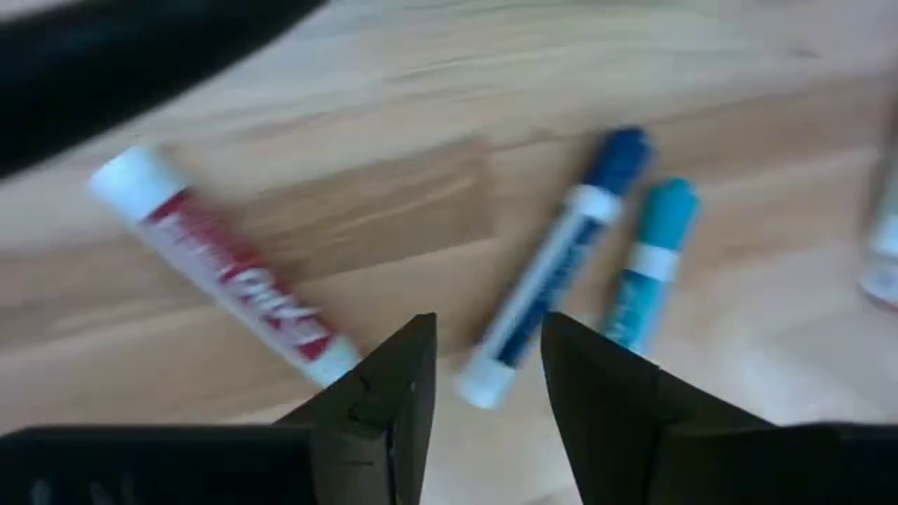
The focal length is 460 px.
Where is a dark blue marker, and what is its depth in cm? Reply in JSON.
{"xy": [553, 267], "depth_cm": 17.0}
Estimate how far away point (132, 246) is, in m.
0.141
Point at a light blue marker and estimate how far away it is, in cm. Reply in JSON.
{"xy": [646, 260], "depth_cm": 18.8}
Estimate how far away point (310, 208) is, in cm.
15.5
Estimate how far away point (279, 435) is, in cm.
3.5
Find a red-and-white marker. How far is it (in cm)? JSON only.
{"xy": [225, 274], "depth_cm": 13.6}
